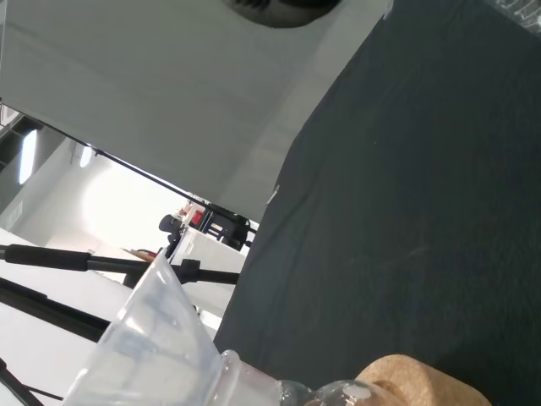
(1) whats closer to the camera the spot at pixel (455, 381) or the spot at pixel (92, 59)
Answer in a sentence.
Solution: Depth-wise, of the spot at pixel (455, 381) and the spot at pixel (92, 59), the nearer is the spot at pixel (455, 381).
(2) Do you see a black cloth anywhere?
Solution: Yes
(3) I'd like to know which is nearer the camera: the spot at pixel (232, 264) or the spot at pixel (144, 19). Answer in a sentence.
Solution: Between the spot at pixel (232, 264) and the spot at pixel (144, 19), the one more in the foreground is the spot at pixel (144, 19).
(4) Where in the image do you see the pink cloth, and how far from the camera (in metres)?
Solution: I don't see a pink cloth.
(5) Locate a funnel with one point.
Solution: (155, 338)
